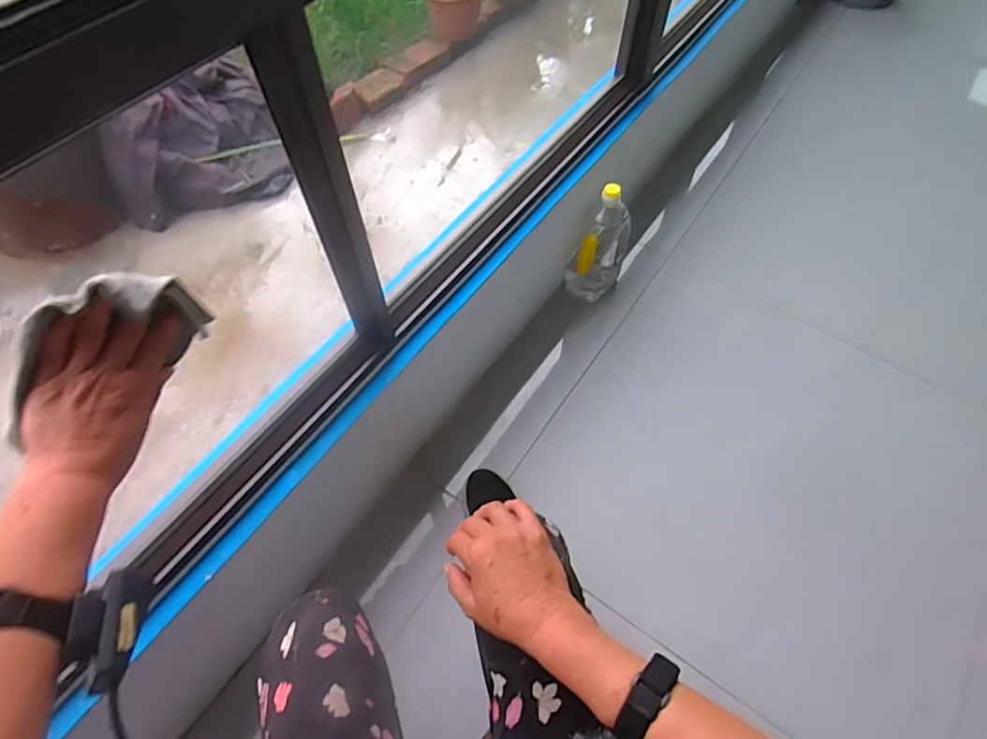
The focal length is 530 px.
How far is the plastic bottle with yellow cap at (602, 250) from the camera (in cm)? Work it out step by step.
Endpoints: (621, 186), (572, 294)
Actual size ≈ 26.4 cm
Apparent size = √((621 - 572)² + (294 - 186)²) = 119 px
Distance from the camera = focal length × actual size / apparent size = 530 × 26.4 / 119 = 117.6 cm
